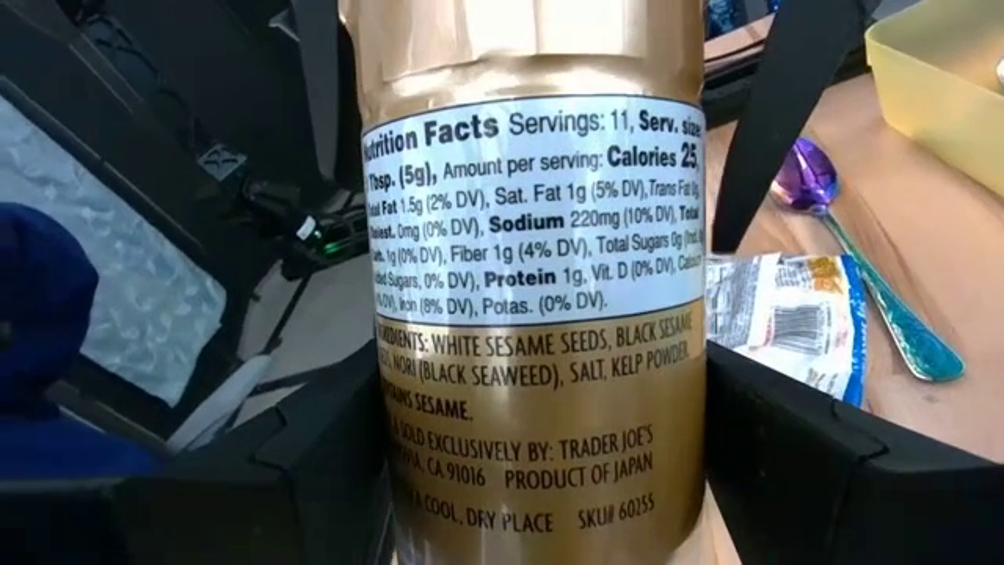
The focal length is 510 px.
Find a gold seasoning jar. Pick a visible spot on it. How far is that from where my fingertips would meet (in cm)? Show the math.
Where the fingertips would meet: at (548, 365), depth ≈ 10.9 cm
Gold seasoning jar: at (526, 283), depth ≈ 7.0 cm
Ahead = object depth - fingertip depth = 7.0 - 10.9 = -3.9 cm
Right of the fingertips ≈ -0.7 cm
Down from the fingertips ≈ -1.8 cm
Straight-line distance = √(ahead² + right² + down²) = √((-3.9)² + (-0.7)² + (-1.8)²) = 4.4 cm
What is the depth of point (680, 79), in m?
0.076
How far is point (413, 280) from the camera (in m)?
0.076
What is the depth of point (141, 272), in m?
2.088
